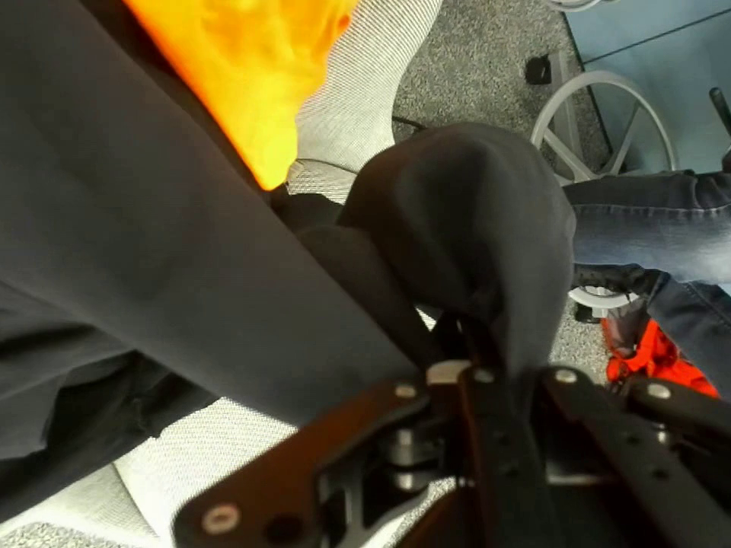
depth of the spot at (536, 99) relative to the spot at (553, 109), how much more
[m] Answer in JSON.
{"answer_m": 0.282}
Which object, the pale chair seen at (359, 68) or the black cloth seen at (154, 221), has more distance to the camera? Answer in JSON.
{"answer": "pale chair"}
Guess how far the spot at (619, 416) is from the lens. [m] Answer in JSON.
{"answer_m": 0.103}
Depth of the spot at (665, 154) from the viewer, in m? Answer in JSON.
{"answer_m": 1.304}
Determine whether the spot at (621, 334) is positioned farther from the camera than the spot at (216, 498). Answer in JSON.
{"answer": true}
